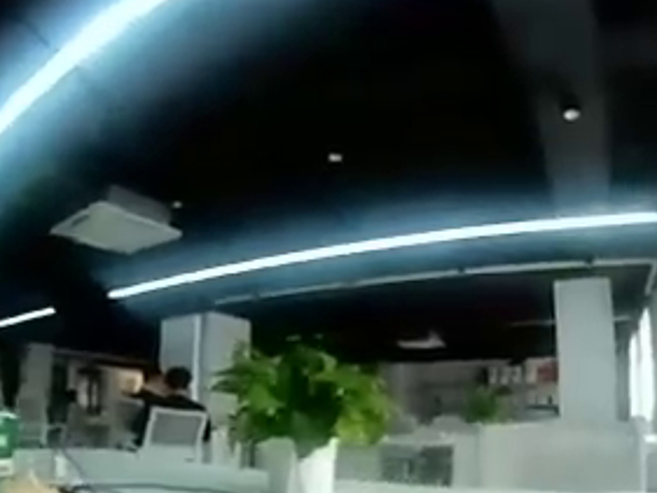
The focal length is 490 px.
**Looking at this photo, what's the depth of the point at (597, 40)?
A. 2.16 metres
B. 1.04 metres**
A

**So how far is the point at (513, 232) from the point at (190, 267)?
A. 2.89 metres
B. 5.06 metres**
A

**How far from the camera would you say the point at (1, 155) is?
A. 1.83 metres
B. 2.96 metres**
B

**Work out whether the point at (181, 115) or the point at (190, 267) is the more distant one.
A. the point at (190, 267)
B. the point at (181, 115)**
A

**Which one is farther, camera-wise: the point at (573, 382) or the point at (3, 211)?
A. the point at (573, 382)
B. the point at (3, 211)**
A

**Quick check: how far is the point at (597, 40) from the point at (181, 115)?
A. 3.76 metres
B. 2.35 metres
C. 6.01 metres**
B

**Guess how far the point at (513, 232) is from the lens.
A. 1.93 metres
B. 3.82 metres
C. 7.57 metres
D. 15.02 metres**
B

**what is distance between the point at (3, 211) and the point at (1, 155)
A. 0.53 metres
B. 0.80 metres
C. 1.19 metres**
B

